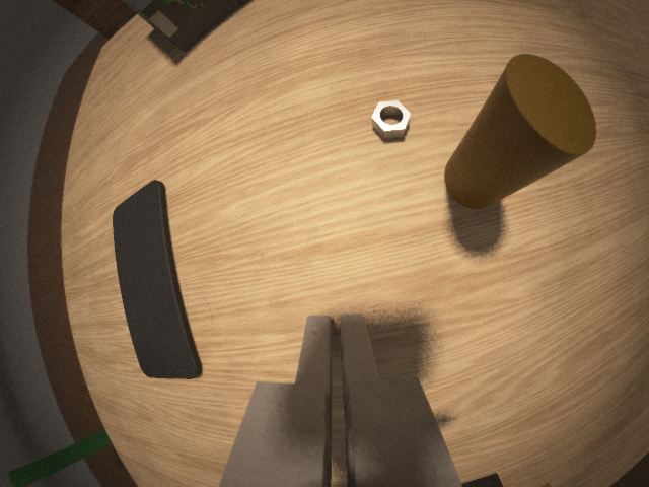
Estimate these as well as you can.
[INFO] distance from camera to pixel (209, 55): 17.1cm.
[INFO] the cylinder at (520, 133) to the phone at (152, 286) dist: 21.7cm.
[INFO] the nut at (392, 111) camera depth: 12.9cm.
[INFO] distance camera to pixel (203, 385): 15.1cm.
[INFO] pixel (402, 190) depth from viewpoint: 13.0cm.
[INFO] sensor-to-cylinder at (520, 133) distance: 4.9cm.
